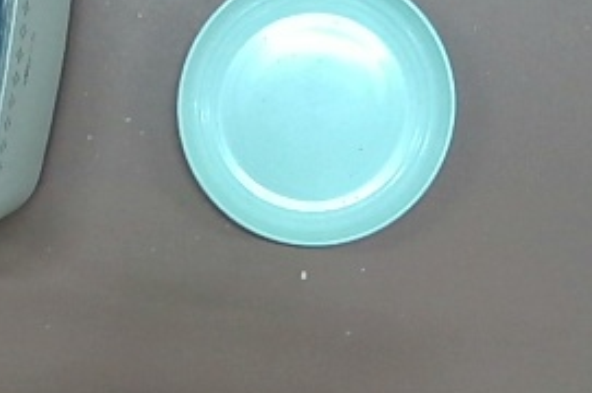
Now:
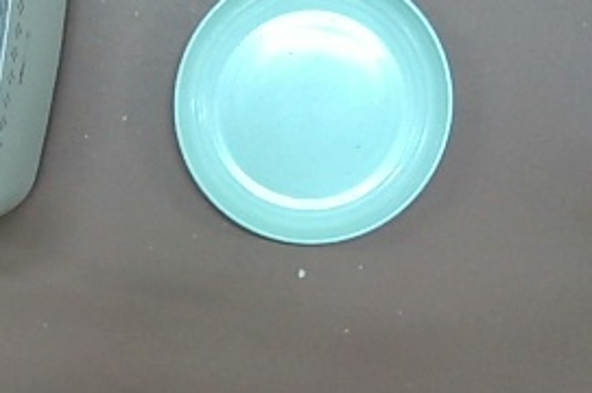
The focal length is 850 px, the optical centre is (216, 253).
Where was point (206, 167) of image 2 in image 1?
[209, 168]
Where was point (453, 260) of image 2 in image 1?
[455, 263]
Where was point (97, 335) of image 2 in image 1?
[99, 336]
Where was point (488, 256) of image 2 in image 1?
[490, 259]
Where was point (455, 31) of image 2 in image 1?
[458, 34]
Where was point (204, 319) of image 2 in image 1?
[206, 321]
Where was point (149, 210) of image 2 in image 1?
[152, 212]
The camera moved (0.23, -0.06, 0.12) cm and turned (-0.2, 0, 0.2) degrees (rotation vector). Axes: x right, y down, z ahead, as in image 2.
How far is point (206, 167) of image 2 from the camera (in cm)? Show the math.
Same point in image 1: (209, 168)
Lens distortion: small
Corrected for the turn = (209, 168) rotated by (0.2, 0, -0.2) degrees = (209, 165)
Shift in x = 209 - 206 = 3 px, too small to triangulate
Estimated depth ≈ 61.6 cm
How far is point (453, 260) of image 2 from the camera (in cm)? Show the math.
Same point in image 1: (455, 263)
Lens distortion: small
Corrected for the turn = (455, 263) rotated by (0.2, 0, -0.2) degrees = (455, 259)
Shift in x = 455 - 453 = 2 px, too small to triangulate
Estimated depth ≈ 64.6 cm
